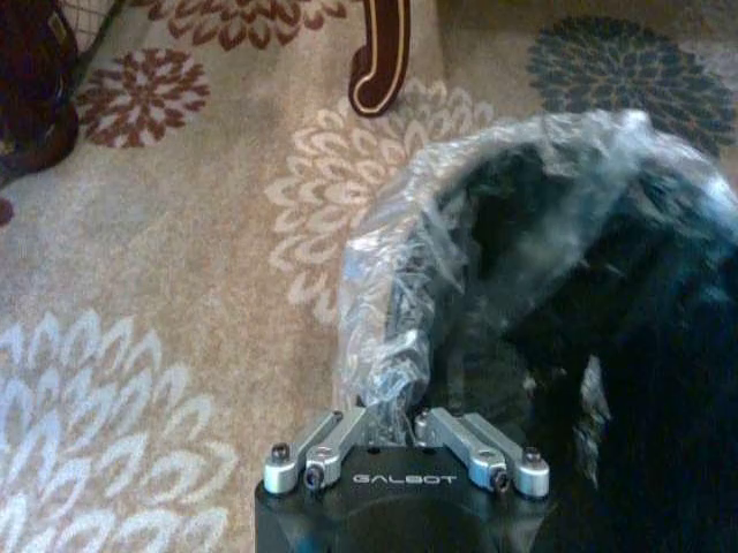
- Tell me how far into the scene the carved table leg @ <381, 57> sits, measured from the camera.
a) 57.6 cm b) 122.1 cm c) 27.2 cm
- a
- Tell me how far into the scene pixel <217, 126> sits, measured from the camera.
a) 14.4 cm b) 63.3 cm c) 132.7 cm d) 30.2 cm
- b
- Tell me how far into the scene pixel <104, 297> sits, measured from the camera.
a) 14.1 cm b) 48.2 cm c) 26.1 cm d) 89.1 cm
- b
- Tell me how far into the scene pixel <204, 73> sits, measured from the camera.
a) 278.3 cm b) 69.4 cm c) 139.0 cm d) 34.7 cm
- b
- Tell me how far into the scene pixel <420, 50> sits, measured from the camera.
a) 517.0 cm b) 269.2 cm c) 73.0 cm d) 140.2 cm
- c
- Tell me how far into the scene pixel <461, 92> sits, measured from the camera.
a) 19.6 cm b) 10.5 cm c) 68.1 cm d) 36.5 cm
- c
